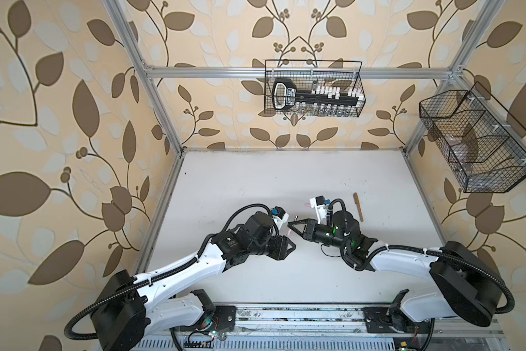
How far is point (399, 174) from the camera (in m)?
1.12
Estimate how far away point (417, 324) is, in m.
0.62
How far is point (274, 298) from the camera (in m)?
0.79
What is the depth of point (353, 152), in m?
1.22
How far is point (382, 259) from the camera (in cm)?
58.0
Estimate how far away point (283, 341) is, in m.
0.72
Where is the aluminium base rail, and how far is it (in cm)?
(253, 328), 73.9 cm
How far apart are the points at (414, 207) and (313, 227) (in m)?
0.56
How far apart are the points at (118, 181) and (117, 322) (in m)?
0.54
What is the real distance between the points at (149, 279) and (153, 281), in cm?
0.8
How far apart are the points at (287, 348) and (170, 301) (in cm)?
37.8
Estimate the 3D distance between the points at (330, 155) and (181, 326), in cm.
93.0
